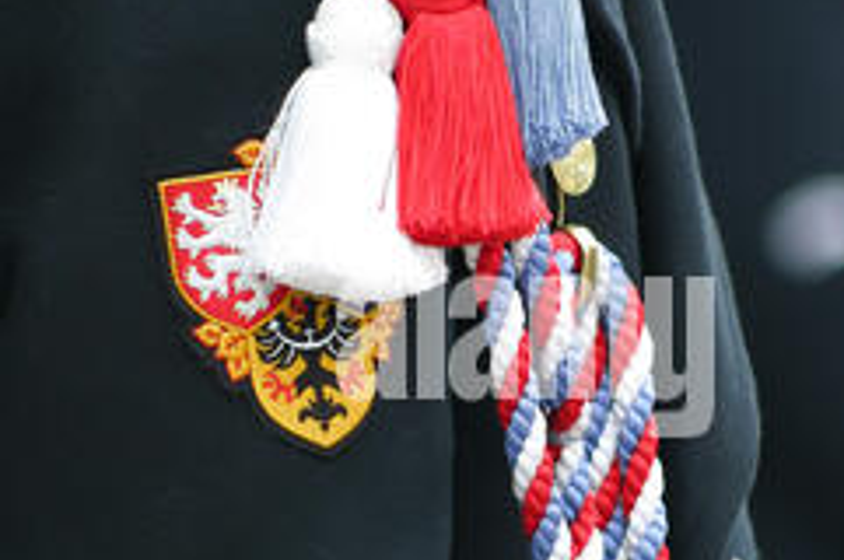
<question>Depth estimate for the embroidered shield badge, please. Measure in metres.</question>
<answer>1.163m</answer>
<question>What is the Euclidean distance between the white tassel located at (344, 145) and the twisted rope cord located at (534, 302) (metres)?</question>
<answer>0.104m</answer>
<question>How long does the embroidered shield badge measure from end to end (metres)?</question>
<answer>0.098m</answer>
